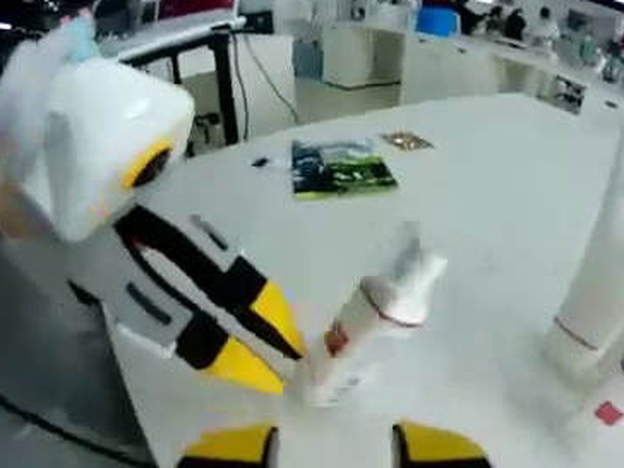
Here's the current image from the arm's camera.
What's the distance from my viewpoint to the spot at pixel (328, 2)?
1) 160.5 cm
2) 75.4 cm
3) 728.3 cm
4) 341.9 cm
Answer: 4) 341.9 cm
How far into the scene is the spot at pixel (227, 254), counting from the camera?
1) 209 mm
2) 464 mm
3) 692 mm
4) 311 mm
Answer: 1) 209 mm
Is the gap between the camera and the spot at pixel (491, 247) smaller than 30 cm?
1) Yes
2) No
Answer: 2) No
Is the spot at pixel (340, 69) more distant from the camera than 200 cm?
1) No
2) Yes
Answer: 2) Yes
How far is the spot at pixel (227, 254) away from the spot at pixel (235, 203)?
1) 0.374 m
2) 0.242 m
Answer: 2) 0.242 m
